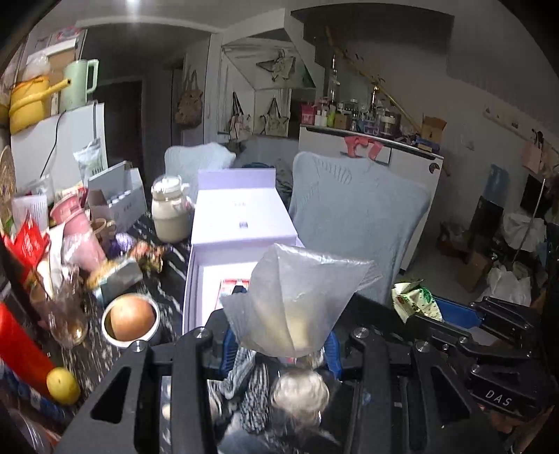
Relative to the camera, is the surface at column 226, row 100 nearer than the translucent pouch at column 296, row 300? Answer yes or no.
no

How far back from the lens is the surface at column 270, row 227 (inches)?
18.4 in

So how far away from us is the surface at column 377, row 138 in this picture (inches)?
51.4 in

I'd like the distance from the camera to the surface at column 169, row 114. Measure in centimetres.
246.0 cm

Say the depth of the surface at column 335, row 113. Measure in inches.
59.0 in

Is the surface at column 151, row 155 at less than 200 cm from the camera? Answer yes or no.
no

